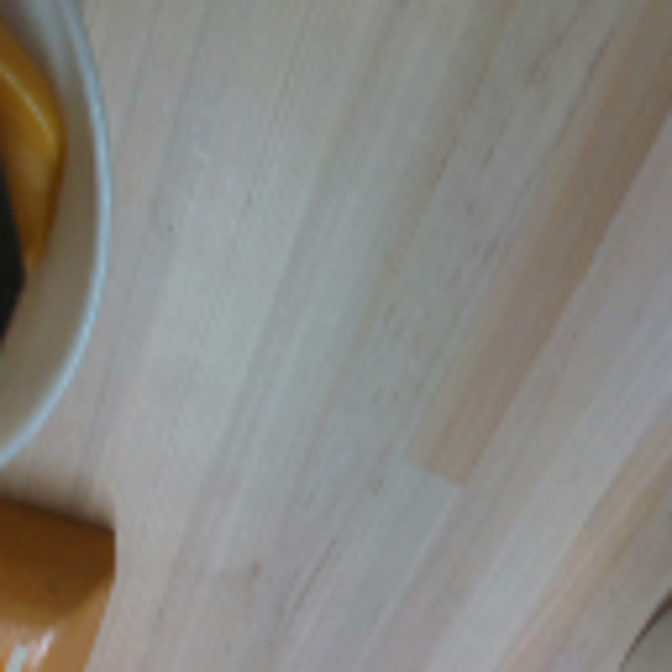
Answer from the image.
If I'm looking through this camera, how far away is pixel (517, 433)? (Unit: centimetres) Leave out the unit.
25.5

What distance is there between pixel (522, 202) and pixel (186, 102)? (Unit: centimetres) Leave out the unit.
10.7

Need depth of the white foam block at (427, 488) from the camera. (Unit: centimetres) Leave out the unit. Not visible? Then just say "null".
null

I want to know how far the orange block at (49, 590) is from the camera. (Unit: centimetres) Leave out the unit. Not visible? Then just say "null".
20.4

